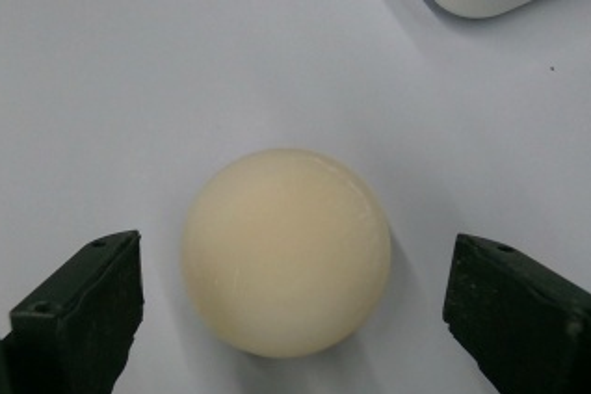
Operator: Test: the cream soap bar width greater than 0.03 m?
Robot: Yes
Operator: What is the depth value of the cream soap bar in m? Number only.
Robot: 0.11
